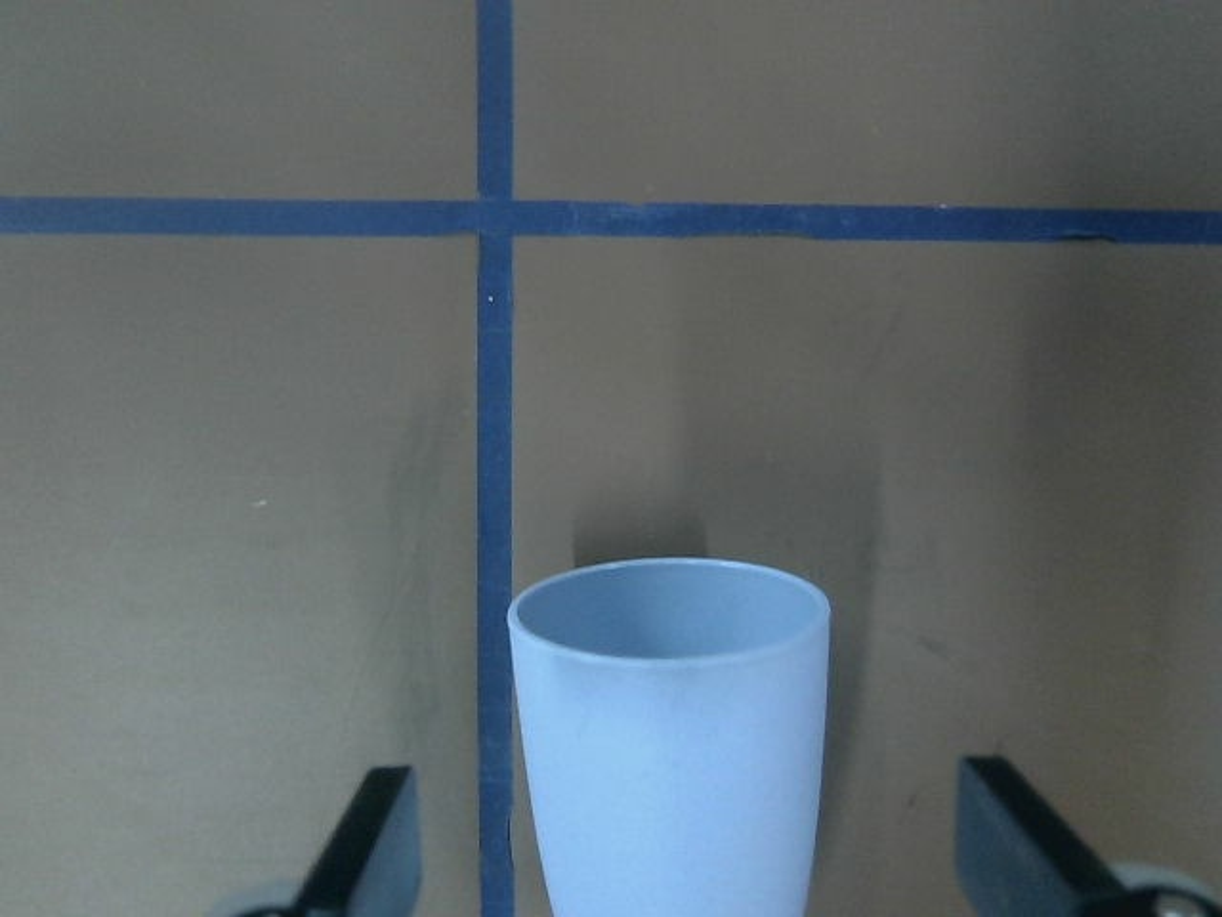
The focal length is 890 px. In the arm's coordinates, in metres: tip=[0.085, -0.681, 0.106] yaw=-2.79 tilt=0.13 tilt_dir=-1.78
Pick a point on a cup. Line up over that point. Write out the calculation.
Cup: at (673, 673)
Going straight down, the gripper lands at: (664, 736)
Error right in the picture ≈ 0.002 m
Error up in the picture ≈ 0.014 m
Picture right, in the arm's axes = (cos(yaw), sin(yaw)) = (cos(-2.79), sin(-2.79)) = (-0.939, -0.344)
Picture up, in the arm's axes = (-sin(yaw), cos(yaw)) = (0.344, -0.939)
Move = error right × picture right + error up × picture up = 0.002 × (-0.939, -0.344) + 0.014 × (0.344, -0.939) = (0.003, -0.014) m
Goal = tip + move = (0.085, -0.681) + (0.003, -0.014) = (0.088, -0.695) m
Distance to move = √(0.003² + (-0.014)²) = 0.014 m
Lined up before the move (within 0.02 m)? 0.014 < 0.02, so yes
